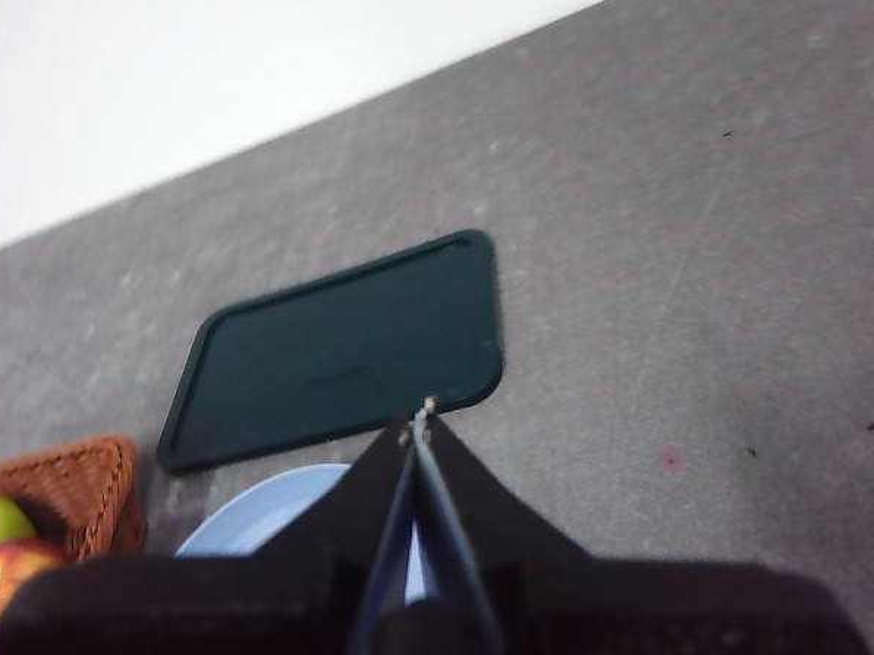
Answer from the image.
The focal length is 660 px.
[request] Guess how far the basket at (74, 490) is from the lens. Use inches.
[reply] Depth: 18.1 inches.
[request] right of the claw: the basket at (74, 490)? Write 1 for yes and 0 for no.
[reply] 0
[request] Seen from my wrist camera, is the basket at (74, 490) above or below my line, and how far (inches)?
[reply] Should be 8.5 inches down.
